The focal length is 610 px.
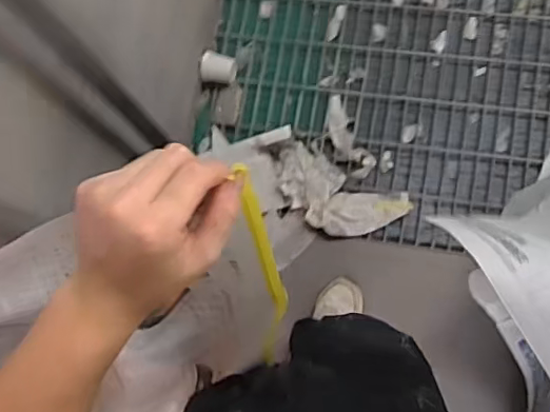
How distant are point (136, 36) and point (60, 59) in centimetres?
30.2

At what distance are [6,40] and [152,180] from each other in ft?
1.402

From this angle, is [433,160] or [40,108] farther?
[433,160]

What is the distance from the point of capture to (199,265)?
0.398 meters

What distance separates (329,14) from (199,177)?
4.205ft

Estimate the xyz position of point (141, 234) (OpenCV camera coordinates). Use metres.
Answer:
(-0.078, 0.017, 0.364)

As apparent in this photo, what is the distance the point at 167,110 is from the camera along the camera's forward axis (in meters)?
1.301

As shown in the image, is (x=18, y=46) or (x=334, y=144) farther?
(x=334, y=144)

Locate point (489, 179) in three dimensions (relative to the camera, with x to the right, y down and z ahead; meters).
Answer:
(0.499, -0.061, 1.387)

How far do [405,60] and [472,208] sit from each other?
400mm

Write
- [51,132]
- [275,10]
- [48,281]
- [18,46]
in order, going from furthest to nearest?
[275,10]
[51,132]
[18,46]
[48,281]

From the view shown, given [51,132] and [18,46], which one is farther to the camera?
[51,132]

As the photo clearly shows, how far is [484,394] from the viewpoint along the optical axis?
1323mm

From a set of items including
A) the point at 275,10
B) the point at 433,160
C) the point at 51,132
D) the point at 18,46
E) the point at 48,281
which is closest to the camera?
the point at 48,281

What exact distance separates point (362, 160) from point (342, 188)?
0.266 ft

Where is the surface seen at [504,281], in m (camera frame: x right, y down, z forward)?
(0.213, 0.070, 0.554)

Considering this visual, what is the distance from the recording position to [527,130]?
4.535ft

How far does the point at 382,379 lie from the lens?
70.4 centimetres

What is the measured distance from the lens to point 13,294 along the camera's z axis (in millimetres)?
453

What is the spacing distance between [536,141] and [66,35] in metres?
1.043

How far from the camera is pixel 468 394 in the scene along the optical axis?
1.360 metres

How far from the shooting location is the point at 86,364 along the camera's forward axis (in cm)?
40.2

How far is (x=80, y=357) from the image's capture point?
39.9 centimetres
